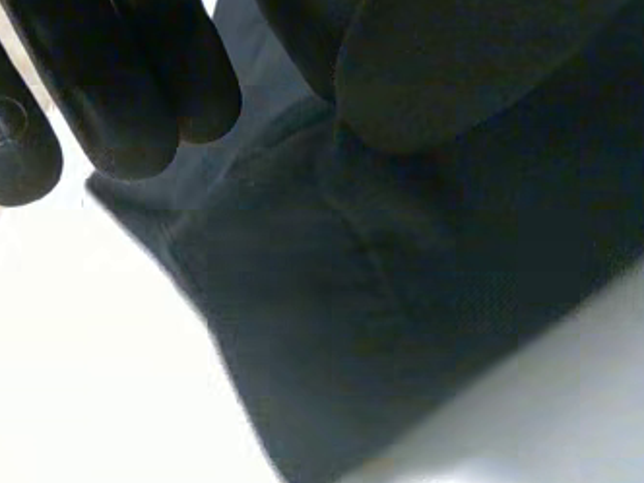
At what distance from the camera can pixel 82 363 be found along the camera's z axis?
291 millimetres

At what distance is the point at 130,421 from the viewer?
244mm

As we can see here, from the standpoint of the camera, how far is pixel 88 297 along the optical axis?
313mm

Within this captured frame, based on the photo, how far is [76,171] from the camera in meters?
0.407

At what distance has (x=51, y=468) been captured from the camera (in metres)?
0.272

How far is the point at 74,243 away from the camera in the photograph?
35.6 centimetres
